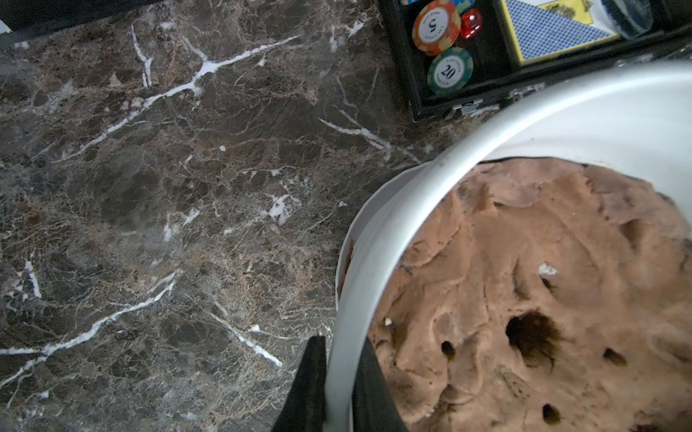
What is the two-direction offset between the gripper axis and the lumpy brown mound near (594, 363)? In m, please. No need to be exact.
Right by 0.11 m, then down by 0.01 m.
The lumpy brown mound near (594, 363) — depth? In m, please. No need to be exact.
0.10 m.
